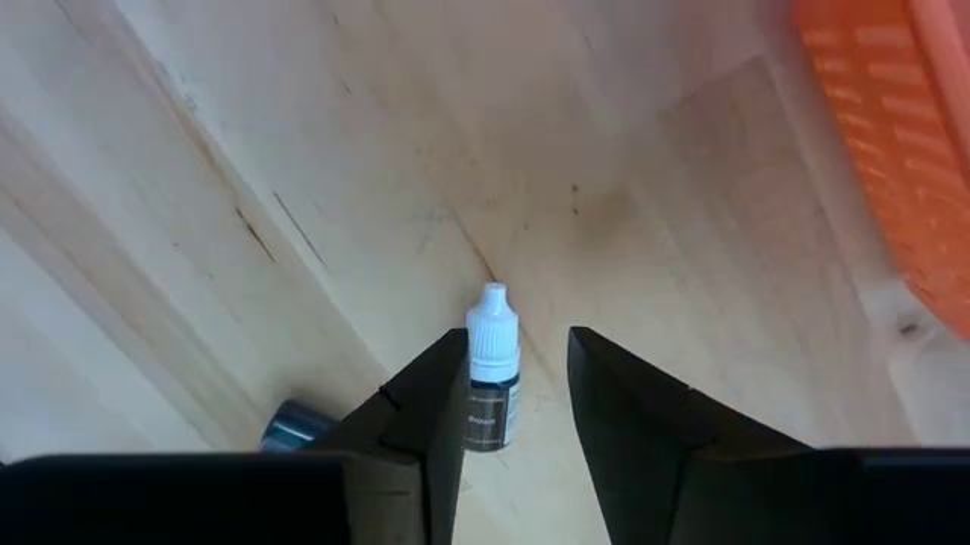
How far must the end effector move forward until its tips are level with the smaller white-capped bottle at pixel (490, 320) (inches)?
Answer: 1.0 in.
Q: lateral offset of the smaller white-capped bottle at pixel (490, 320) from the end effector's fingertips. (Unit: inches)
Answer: 0.3 in left.
